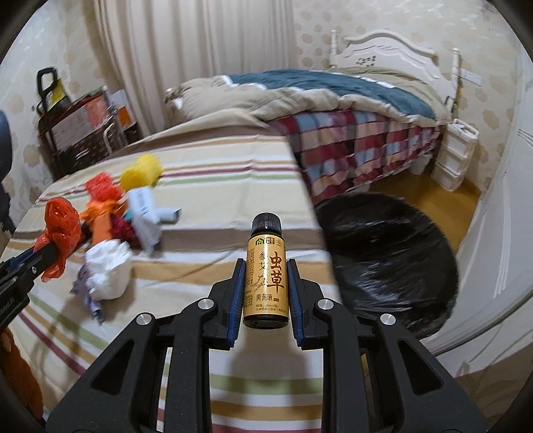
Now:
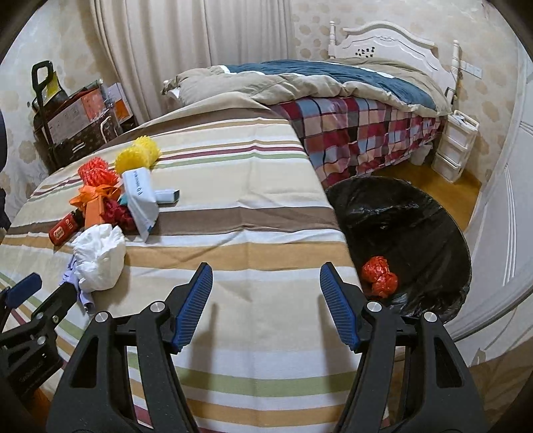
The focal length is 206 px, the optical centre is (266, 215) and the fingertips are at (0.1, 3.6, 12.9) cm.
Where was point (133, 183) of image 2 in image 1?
[137, 202]
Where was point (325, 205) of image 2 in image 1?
[314, 226]
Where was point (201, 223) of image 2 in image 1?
[198, 242]
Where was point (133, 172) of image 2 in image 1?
[138, 191]
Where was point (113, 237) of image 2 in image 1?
[121, 252]
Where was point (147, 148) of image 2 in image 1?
[150, 165]
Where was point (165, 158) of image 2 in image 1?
[167, 174]
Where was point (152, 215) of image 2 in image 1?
[155, 233]
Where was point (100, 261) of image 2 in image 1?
[110, 274]
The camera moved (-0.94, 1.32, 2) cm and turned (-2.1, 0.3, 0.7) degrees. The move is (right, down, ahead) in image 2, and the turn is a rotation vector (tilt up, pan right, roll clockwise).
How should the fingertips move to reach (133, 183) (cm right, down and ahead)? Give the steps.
In image 1: (137, 202)
Lens distortion: too large to triangulate
Estimated depth: about 17.9 cm
Right of the camera: about -13.9 cm
Down from the camera: about -3.3 cm
From the fingertips = (right, down, depth) - fingertips = (-13.9, -3.3, 17.9) - (0.1, 3.6, 12.9) = (-14.0, -6.9, 5.0) cm
Between the fingers? no
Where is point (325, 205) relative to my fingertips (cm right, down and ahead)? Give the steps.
In image 1: (314, 226)
Lens distortion: too large to triangulate
Estimated depth: about 18.7 cm
Right of the camera = (x - centre x) * depth / focal length = (325 - 266) * 18.7 / 206 = 5.4 cm
Down from the camera = (y - centre y) * depth / focal length = (205 - 215) * 18.7 / 206 = -0.9 cm
From the fingertips = (right, down, depth) - fingertips = (5.4, -0.9, 18.7) - (0.1, 3.6, 12.9) = (5.3, -4.5, 5.8) cm
Between the fingers? no
